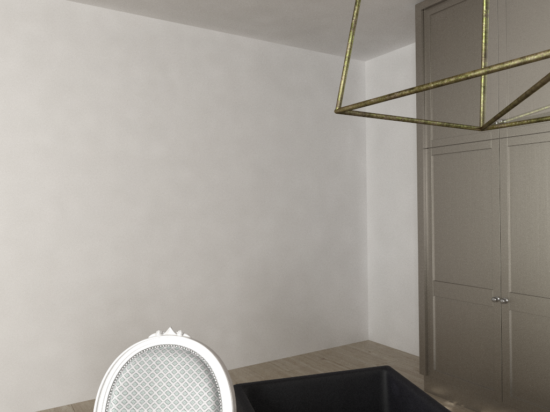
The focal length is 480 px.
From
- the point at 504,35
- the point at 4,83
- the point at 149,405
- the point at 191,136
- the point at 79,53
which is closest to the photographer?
the point at 504,35

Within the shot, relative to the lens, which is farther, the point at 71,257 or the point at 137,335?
the point at 137,335

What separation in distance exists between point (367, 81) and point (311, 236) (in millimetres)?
1412

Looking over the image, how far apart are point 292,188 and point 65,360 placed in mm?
1914

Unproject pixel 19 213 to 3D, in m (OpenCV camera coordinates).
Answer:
(-1.43, 0.04, 2.66)

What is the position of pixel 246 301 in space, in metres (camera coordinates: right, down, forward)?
(-0.21, 0.69, 3.42)

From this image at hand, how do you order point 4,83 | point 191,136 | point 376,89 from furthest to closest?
point 376,89
point 191,136
point 4,83

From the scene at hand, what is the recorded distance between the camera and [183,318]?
3170 mm

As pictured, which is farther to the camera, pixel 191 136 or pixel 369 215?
pixel 369 215

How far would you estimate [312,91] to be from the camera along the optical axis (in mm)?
3753

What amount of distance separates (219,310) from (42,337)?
1.12 metres

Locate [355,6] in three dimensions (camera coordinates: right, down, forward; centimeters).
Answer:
(10, -25, 60)

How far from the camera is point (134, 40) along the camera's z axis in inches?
118

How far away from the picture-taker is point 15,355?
8.67ft

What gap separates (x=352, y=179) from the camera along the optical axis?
397 cm

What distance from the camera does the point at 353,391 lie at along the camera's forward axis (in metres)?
1.59

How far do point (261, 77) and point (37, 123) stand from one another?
1.55m

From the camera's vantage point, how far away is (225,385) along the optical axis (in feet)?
3.88

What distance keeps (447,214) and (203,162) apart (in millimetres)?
1605

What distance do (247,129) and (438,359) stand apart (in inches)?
77.7

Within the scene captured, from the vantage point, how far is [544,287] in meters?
2.29

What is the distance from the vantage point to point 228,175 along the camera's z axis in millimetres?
3354

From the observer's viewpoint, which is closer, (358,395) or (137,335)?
(358,395)
